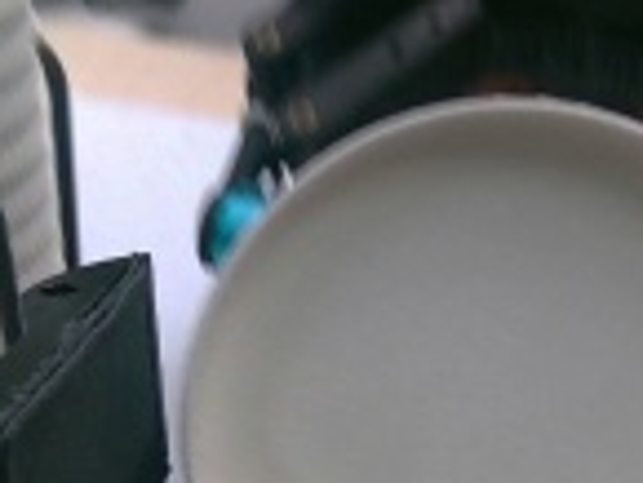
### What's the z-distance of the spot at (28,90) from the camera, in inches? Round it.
approximately 11 inches

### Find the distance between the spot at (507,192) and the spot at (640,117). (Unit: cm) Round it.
approximately 11 centimeters

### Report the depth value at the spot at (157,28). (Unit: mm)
approximately 2039 millimeters

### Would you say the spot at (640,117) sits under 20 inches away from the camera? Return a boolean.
true

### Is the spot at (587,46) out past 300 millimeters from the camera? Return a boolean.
false

